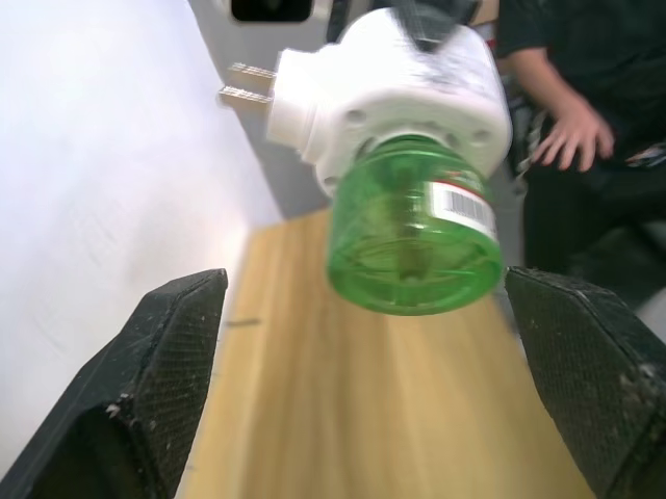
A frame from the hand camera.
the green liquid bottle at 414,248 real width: 43 mm
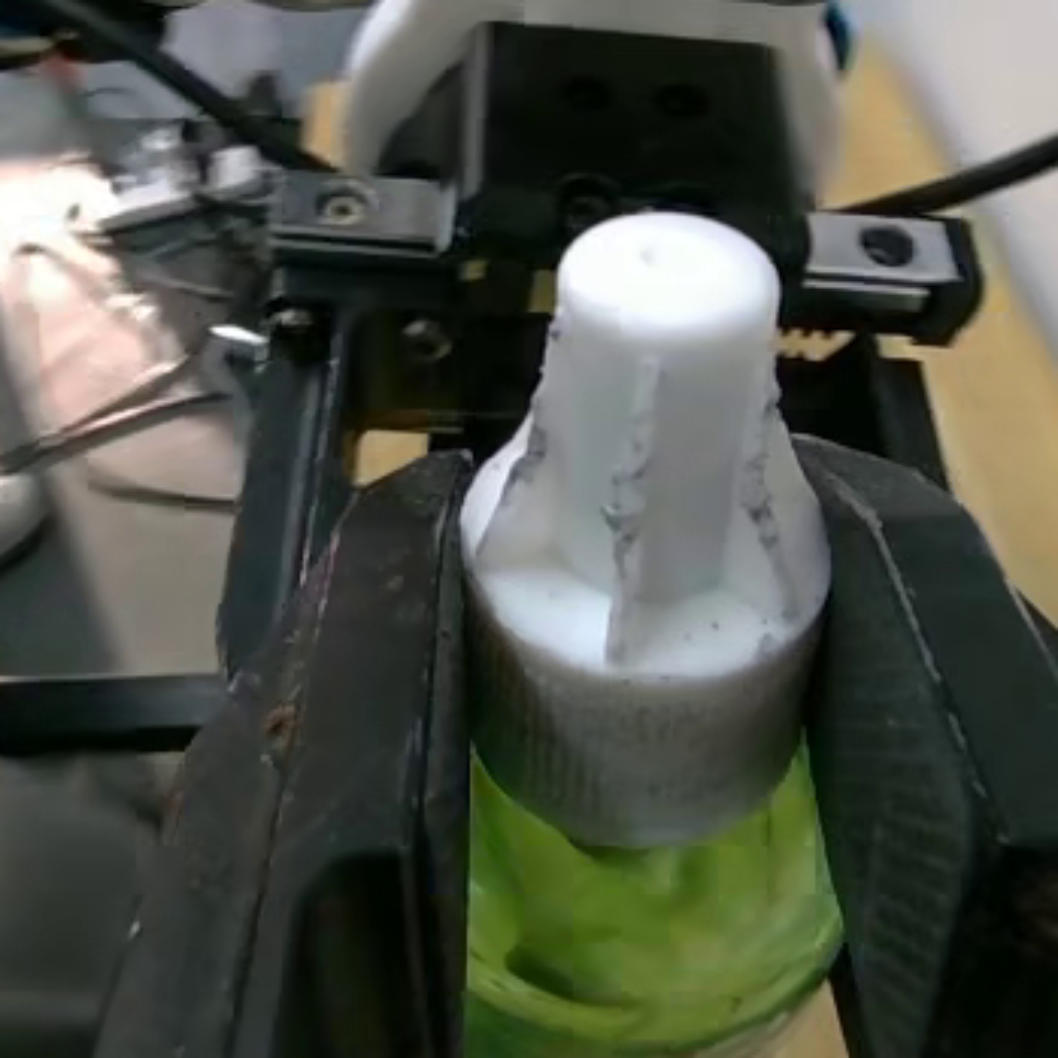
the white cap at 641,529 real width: 23 mm
